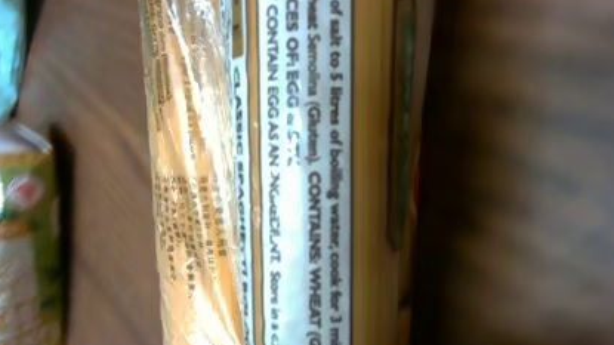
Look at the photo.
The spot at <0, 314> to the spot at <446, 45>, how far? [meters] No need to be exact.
0.22 meters
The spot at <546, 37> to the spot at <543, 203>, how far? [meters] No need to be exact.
0.03 meters
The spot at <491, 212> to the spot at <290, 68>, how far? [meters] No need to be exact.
0.05 meters
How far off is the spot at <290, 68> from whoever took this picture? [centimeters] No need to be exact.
6 centimeters
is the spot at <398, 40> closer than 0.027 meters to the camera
no
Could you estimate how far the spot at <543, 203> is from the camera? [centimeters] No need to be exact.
8 centimeters
